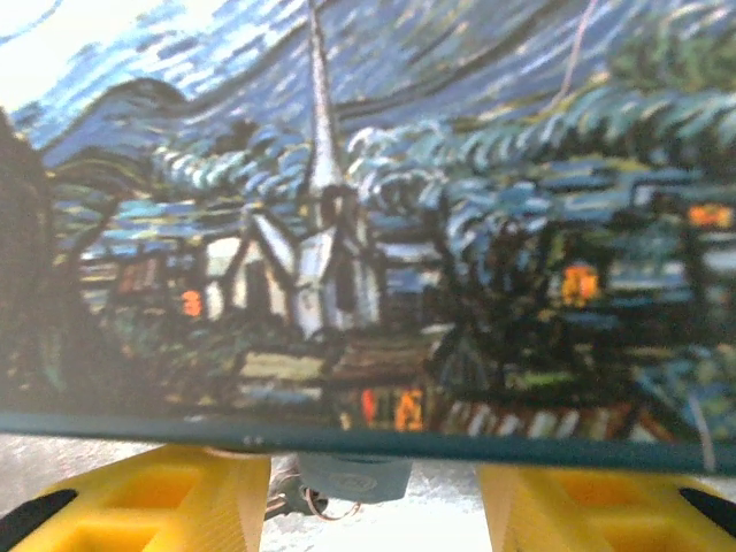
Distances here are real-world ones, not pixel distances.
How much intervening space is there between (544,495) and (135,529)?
5.5 cm

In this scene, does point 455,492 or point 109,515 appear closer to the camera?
point 109,515

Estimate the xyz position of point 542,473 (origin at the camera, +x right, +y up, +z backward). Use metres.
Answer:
(0.026, -0.031, -0.069)

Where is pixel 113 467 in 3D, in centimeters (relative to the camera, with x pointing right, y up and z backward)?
(-4.1, -3.1, -7.1)

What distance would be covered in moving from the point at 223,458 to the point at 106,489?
1.7 centimetres

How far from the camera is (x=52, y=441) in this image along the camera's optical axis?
150mm

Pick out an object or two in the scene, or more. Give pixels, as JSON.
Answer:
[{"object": "padlock", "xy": [351, 472]}]

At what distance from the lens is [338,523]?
119 millimetres

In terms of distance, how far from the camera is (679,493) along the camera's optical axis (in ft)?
0.206

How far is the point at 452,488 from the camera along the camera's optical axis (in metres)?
0.110

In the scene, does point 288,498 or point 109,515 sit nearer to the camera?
point 109,515

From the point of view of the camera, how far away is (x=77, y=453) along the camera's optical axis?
0.147 m

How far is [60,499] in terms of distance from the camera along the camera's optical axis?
62mm

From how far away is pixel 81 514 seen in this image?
2.31 inches

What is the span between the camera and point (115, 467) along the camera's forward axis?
0.232 feet
